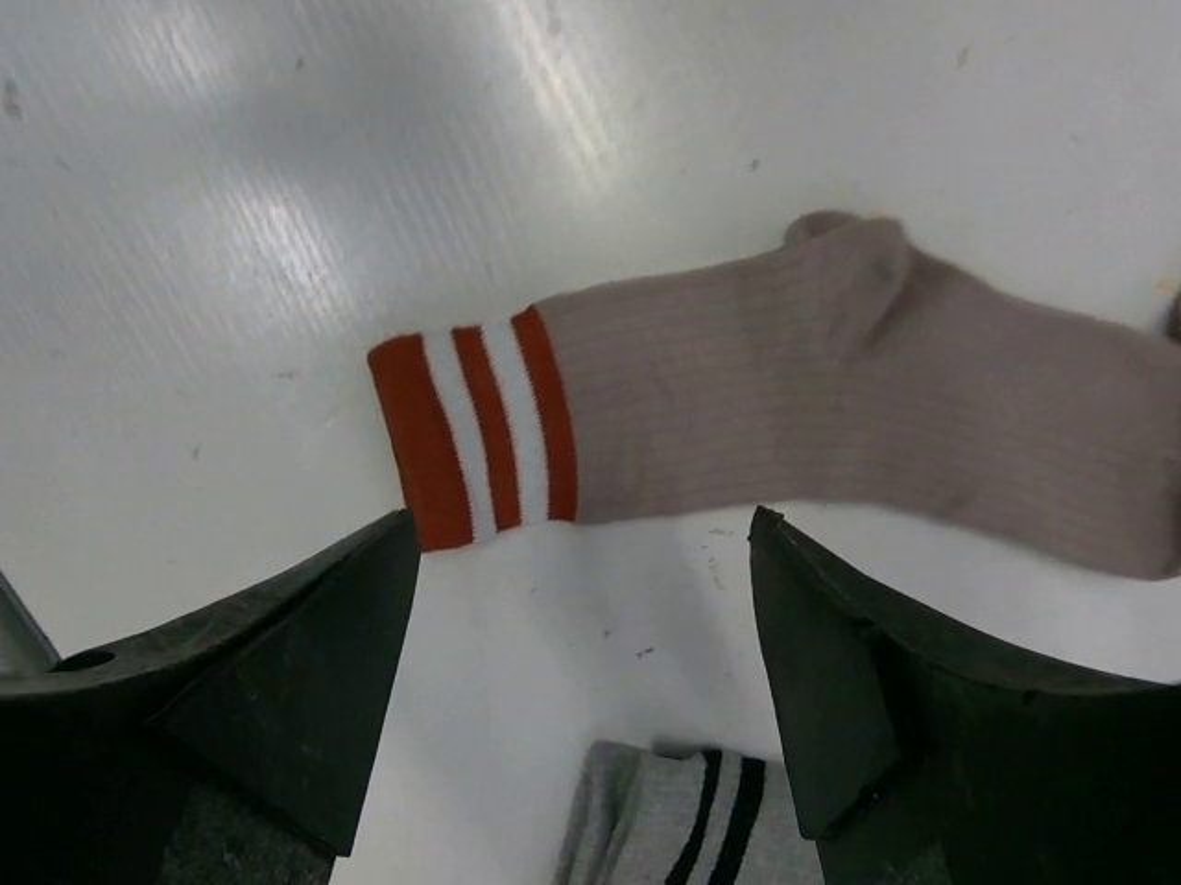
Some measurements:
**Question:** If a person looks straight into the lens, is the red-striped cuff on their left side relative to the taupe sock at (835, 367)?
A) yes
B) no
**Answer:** B

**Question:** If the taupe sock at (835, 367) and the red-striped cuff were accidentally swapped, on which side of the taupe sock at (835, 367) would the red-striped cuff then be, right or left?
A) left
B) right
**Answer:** B

